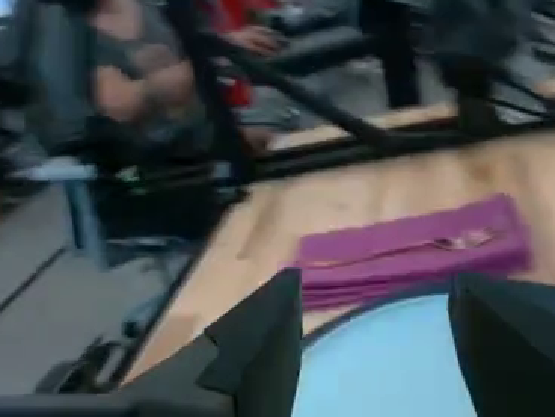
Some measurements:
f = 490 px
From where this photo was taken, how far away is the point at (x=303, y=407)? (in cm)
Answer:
about 37.1 cm
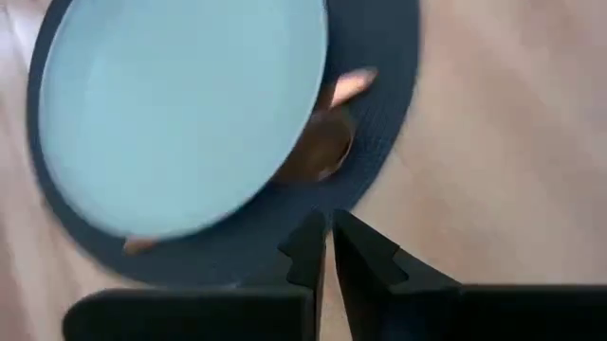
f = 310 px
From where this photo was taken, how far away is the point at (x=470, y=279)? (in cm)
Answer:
about 17.7 cm
